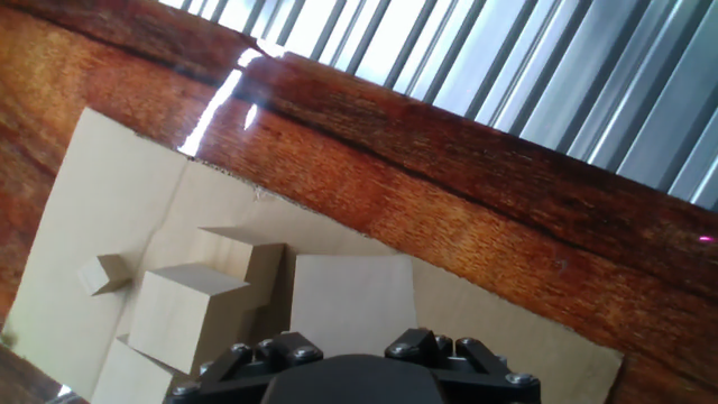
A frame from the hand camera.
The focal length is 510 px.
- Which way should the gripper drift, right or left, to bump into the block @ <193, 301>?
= left
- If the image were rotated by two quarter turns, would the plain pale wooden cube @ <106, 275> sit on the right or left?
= right
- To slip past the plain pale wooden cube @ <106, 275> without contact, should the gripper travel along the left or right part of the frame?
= right
